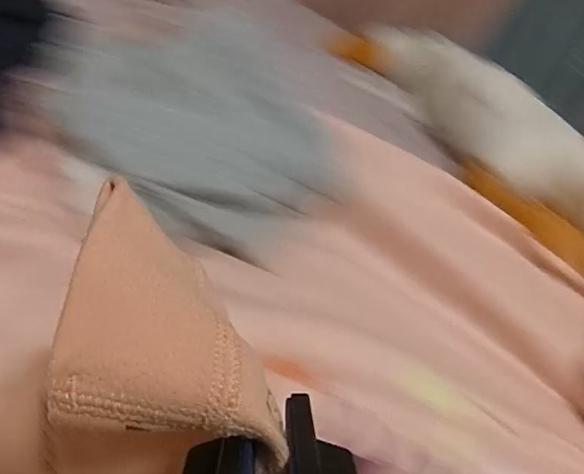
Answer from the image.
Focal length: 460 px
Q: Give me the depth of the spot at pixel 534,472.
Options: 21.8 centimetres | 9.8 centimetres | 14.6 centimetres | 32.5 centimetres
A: 32.5 centimetres
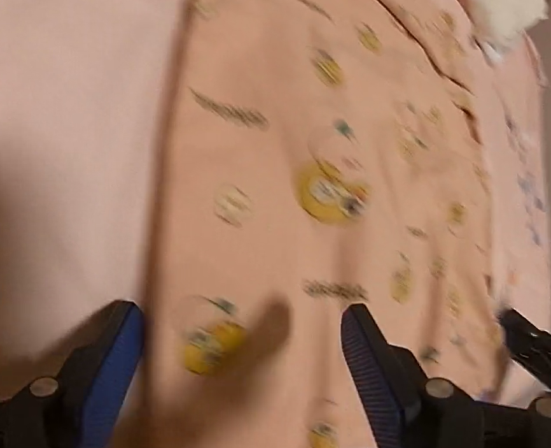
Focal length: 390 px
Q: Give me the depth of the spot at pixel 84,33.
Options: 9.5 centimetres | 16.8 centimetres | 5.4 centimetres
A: 9.5 centimetres
